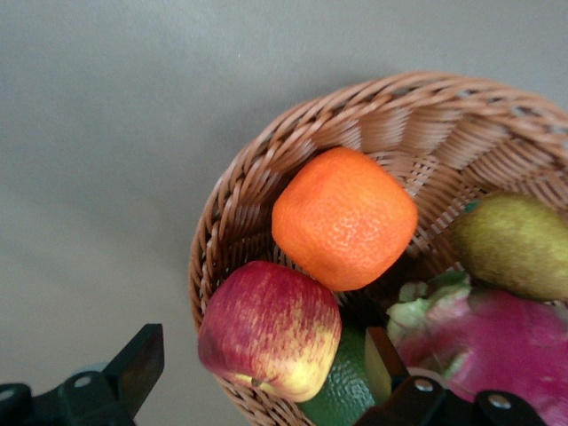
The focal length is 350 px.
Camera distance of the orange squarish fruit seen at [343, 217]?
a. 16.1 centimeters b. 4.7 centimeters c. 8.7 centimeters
a
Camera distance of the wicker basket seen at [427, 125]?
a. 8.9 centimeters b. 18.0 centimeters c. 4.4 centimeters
b
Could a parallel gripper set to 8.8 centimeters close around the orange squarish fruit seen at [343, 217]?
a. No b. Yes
b
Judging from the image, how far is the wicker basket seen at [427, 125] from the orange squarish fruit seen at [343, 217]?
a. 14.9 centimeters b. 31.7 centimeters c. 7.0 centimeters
c
